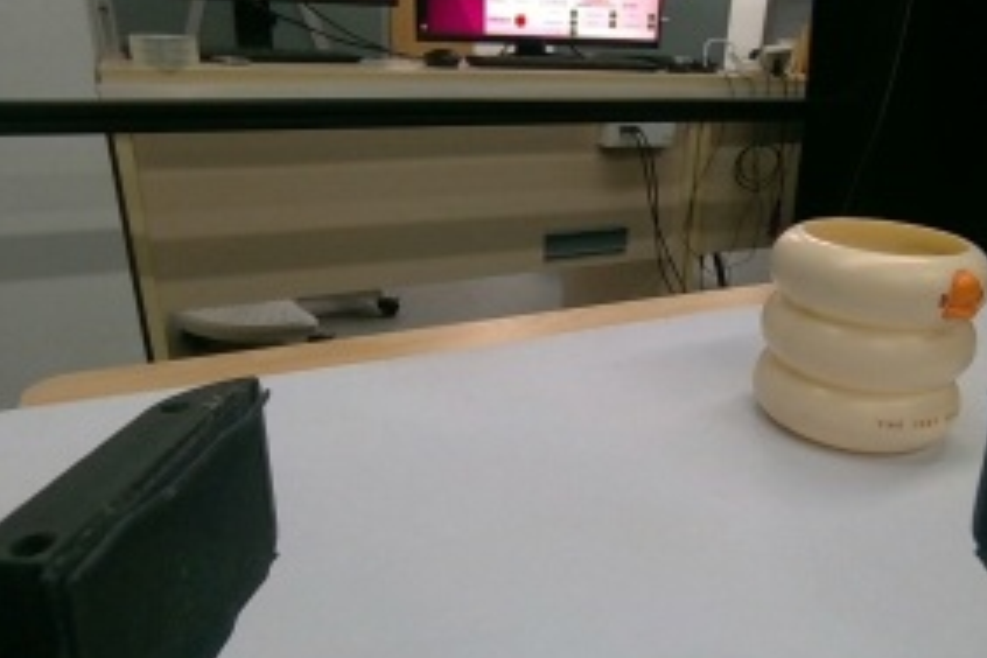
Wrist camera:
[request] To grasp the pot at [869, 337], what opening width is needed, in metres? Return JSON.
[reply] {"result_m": 0.10}
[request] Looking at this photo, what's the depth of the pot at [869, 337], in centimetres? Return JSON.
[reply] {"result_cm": 35}
